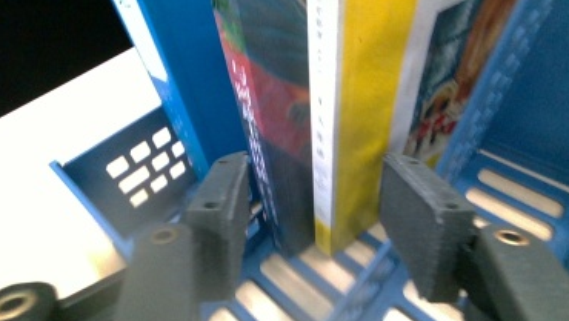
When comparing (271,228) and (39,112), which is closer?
(271,228)

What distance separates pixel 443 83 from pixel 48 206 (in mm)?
317

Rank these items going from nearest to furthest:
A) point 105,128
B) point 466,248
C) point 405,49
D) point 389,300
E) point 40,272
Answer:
point 466,248 < point 405,49 < point 389,300 < point 40,272 < point 105,128

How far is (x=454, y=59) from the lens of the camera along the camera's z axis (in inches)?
6.52

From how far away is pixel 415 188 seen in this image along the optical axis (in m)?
0.080

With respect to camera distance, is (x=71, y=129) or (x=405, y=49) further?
(x=71, y=129)

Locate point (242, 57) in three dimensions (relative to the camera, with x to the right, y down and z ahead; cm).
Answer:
(-1.6, -3.8, 12.4)

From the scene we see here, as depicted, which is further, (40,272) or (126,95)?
(126,95)

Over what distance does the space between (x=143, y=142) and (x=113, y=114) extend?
0.169 meters

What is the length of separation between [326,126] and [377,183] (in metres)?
0.073

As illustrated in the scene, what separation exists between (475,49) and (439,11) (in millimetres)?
51

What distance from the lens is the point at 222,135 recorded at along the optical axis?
0.680 feet

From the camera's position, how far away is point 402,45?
135 millimetres

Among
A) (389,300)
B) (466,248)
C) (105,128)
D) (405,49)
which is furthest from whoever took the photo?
(105,128)

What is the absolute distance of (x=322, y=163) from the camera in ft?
0.540

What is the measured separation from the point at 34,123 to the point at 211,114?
286mm

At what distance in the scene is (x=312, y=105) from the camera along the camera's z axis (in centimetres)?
14.2

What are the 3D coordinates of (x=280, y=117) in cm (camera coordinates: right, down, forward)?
(-0.2, -1.9, 14.9)

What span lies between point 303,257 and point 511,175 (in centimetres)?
17.8

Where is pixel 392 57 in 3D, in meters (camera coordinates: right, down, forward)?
(0.045, -0.042, 0.137)

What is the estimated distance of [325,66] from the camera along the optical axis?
0.123 meters

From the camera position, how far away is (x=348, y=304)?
135 mm

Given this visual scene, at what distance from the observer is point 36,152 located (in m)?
0.332
